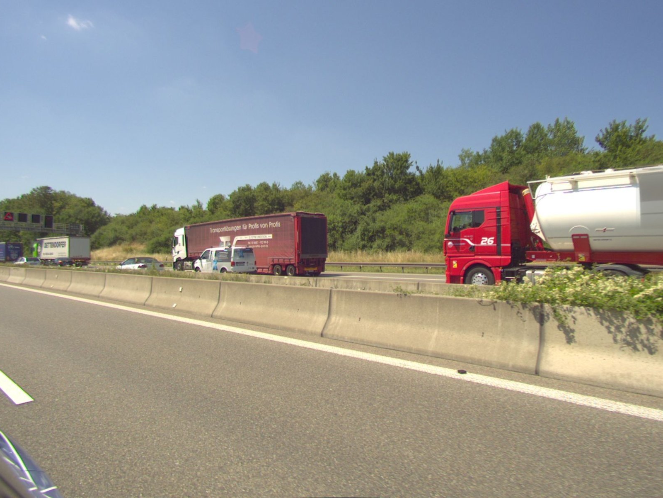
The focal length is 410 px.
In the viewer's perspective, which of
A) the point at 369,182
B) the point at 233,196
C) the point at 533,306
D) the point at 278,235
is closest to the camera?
the point at 533,306

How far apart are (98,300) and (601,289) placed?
14.4 m

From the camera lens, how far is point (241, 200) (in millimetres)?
71024

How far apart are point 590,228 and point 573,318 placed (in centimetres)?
867

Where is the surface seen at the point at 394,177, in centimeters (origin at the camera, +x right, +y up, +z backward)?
(748, 824, -4894)

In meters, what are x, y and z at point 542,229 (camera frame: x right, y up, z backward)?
(7.51, 0.68, -14.49)

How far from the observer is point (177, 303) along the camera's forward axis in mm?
10809

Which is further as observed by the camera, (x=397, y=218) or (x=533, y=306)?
(x=397, y=218)

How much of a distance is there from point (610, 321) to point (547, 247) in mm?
9879

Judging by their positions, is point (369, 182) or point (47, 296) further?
point (369, 182)

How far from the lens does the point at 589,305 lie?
4.61 m

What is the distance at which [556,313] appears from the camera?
481 cm

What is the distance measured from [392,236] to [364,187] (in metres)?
10.9

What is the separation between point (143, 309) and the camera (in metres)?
11.5

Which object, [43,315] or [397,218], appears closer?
[43,315]

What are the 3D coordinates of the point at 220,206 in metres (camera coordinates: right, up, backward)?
(-19.39, 7.17, -73.04)

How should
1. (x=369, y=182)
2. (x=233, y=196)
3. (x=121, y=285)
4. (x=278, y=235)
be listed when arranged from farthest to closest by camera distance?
(x=233, y=196)
(x=369, y=182)
(x=278, y=235)
(x=121, y=285)

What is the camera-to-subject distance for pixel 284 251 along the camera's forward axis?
26.9m

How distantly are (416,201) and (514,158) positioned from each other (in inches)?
810

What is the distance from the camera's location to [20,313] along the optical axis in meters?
11.1

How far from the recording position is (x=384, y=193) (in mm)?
49602

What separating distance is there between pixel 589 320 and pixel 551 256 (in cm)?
1137

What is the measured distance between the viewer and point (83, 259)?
2147 inches
